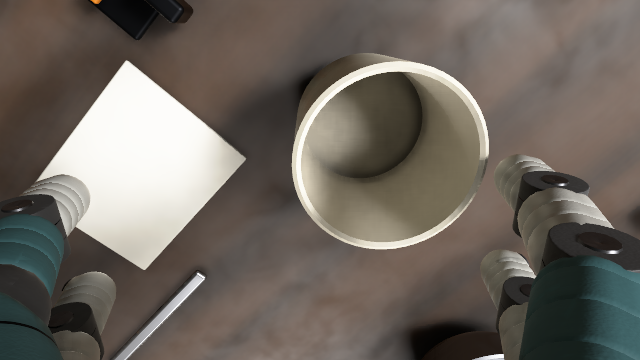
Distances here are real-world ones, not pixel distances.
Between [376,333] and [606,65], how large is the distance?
0.195m

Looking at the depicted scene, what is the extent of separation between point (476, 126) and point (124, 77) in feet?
0.499

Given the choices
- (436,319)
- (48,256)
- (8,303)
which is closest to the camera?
(8,303)

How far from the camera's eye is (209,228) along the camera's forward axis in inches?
8.30

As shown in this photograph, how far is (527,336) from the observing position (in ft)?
0.200

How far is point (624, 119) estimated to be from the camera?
0.201 m

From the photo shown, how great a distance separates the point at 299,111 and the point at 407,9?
7.1 centimetres

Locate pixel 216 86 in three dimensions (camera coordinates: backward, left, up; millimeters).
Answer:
(-183, 49, 44)

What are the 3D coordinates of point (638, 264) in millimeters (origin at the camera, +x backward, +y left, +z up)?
(-68, -56, -15)

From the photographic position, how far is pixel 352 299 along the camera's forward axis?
0.235m

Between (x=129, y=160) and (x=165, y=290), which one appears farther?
(x=165, y=290)

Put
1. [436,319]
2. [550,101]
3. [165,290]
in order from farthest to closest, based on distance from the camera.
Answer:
1. [436,319]
2. [165,290]
3. [550,101]

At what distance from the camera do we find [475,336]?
22.3 centimetres

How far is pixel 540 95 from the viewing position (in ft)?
0.635

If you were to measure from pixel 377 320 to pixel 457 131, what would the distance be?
0.143 m

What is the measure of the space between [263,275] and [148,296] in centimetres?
6.8

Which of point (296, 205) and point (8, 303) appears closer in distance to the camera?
point (8, 303)

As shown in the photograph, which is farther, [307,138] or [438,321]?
[438,321]

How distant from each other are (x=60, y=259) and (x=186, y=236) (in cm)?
11.8

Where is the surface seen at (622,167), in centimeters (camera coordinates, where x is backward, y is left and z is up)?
(-21.2, -16.6, 0.7)

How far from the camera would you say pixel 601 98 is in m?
0.196

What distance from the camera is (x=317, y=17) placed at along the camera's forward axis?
174 mm

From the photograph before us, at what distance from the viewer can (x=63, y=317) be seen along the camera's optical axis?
11.3cm
